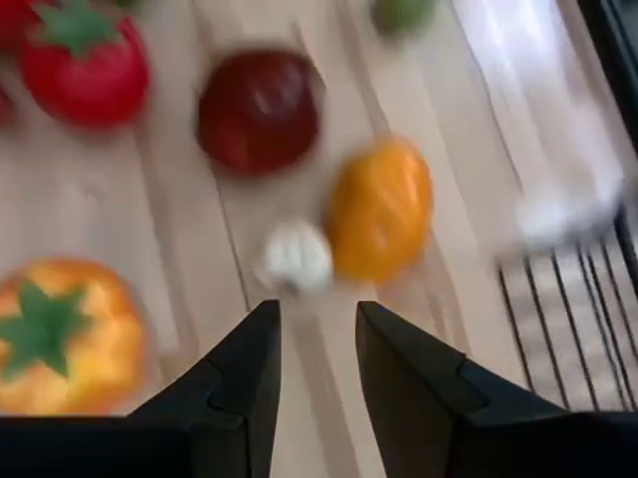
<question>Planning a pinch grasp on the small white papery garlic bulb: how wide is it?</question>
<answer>39 mm.</answer>
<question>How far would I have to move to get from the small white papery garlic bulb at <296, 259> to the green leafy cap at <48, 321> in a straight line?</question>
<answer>125 mm.</answer>
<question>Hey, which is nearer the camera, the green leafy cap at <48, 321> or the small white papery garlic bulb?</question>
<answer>The green leafy cap.</answer>
